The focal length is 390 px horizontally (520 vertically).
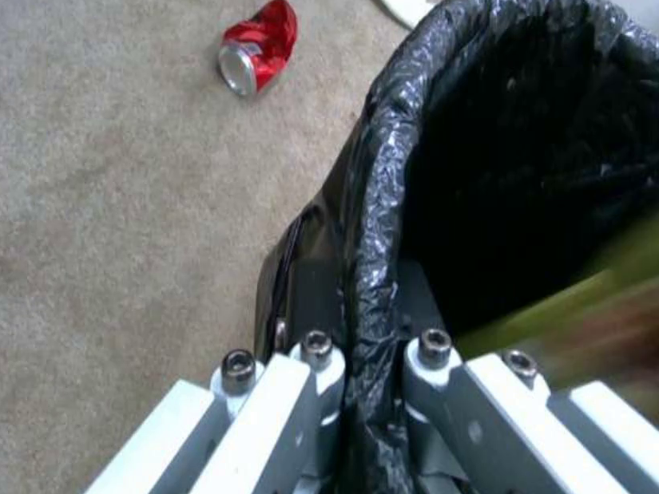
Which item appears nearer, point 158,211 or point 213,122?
point 158,211

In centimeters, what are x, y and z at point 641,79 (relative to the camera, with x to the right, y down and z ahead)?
(13.0, -5.2, 16.6)

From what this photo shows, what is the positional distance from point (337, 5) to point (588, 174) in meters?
0.61

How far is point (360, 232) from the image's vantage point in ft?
0.34

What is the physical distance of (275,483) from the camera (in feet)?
0.23

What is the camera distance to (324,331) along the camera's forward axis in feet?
0.32

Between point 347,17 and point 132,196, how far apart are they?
1.578 ft

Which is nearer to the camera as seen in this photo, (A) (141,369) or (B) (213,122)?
(A) (141,369)

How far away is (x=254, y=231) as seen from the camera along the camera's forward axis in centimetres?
45.6

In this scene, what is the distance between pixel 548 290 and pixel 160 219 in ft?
1.15

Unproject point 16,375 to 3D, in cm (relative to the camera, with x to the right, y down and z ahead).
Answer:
(-24.8, 7.6, 29.3)

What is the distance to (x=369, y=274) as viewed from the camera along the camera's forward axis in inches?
3.87

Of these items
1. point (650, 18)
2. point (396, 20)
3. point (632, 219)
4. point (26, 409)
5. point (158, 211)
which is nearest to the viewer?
point (632, 219)

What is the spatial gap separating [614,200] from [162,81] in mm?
445

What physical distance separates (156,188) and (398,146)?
36.2 centimetres

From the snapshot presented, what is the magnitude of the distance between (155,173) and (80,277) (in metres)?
0.11

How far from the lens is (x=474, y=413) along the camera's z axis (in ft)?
0.26

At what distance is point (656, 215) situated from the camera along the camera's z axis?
186 mm

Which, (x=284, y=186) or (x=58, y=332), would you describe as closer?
(x=58, y=332)

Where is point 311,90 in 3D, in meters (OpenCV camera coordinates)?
(-0.029, -0.178, 0.591)

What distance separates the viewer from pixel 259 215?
46.7 cm

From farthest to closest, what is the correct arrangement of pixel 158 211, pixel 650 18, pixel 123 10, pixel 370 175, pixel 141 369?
pixel 650 18
pixel 123 10
pixel 158 211
pixel 141 369
pixel 370 175

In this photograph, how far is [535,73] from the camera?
0.541ft
